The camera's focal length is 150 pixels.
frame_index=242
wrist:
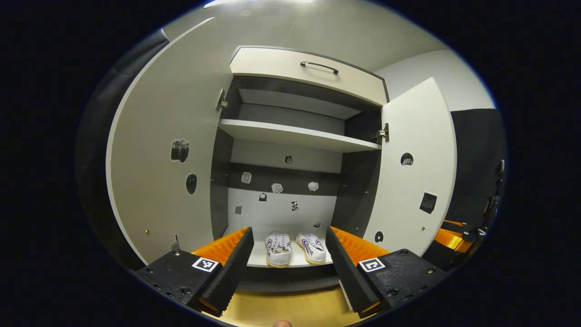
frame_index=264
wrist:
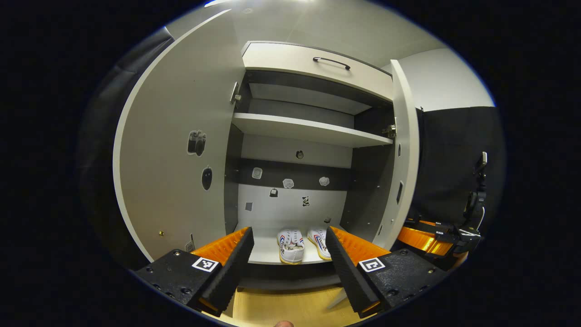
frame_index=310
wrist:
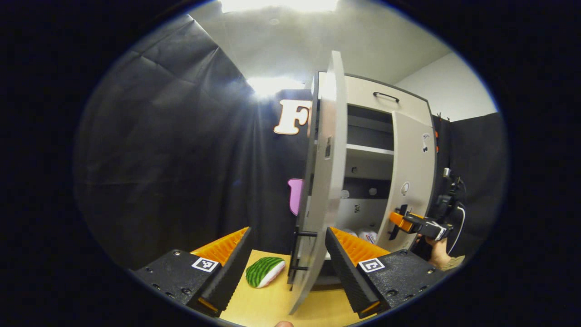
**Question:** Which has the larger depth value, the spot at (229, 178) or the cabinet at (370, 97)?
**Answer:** That would be the spot at (229, 178).

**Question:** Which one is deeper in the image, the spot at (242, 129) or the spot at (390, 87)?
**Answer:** The spot at (242, 129) is the more distant one.

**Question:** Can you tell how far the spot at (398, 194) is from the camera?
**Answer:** It's about 349 millimetres away.

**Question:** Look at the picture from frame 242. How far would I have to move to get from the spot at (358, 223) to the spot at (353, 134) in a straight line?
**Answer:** Around 397 millimetres.

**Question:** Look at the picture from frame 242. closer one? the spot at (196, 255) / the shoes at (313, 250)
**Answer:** Pretty sure it's the spot at (196, 255).

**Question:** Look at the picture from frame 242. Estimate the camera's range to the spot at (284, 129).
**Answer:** 346 millimetres from the camera.

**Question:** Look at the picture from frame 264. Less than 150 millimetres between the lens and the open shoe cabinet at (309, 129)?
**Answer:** No

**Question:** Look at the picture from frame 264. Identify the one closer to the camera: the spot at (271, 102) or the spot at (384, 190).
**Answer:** The nearer one is the spot at (384, 190).

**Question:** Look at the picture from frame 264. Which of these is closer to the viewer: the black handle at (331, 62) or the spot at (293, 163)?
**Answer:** The black handle at (331, 62).

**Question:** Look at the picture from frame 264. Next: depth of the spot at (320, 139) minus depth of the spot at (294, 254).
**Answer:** It's 209 millimetres farther away.

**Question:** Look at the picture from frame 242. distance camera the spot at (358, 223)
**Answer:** Around 433 millimetres.

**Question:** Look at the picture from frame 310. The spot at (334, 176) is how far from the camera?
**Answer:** 163 millimetres or so.

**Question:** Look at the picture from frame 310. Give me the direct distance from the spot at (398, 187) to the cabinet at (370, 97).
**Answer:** Looks like 348 millimetres.

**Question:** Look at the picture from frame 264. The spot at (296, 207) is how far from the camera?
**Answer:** It's about 593 millimetres away.

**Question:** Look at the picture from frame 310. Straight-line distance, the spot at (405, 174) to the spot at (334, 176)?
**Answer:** Around 361 millimetres, point to point.

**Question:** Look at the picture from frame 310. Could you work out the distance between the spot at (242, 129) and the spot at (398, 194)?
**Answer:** Looks like 845 millimetres.

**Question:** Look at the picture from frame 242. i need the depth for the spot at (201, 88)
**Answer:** 174 millimetres from the camera.

